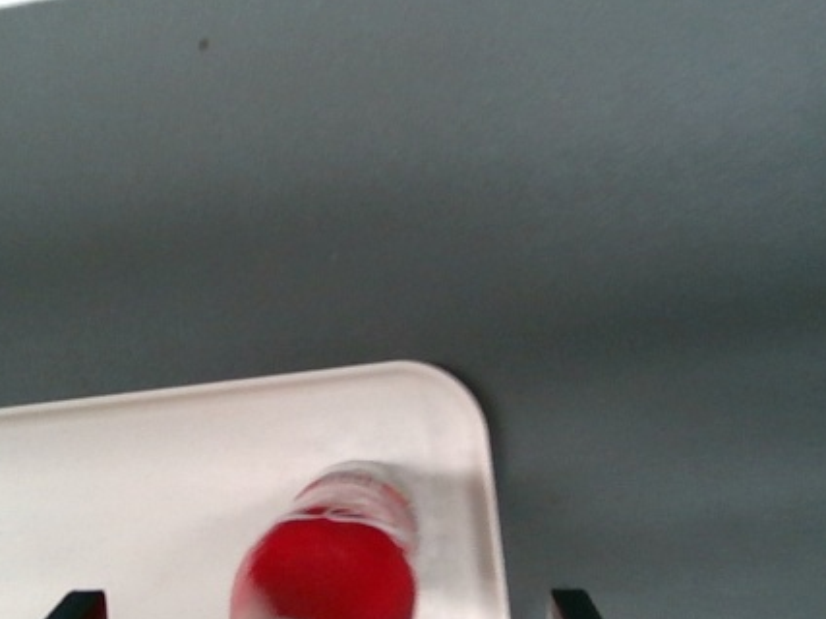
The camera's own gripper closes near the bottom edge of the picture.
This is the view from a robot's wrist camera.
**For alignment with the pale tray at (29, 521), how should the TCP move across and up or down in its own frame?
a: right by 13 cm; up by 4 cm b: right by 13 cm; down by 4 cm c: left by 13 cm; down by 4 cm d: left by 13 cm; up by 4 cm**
c: left by 13 cm; down by 4 cm

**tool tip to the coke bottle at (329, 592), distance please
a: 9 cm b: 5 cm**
b: 5 cm

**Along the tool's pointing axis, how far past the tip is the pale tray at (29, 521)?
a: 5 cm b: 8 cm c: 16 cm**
c: 16 cm

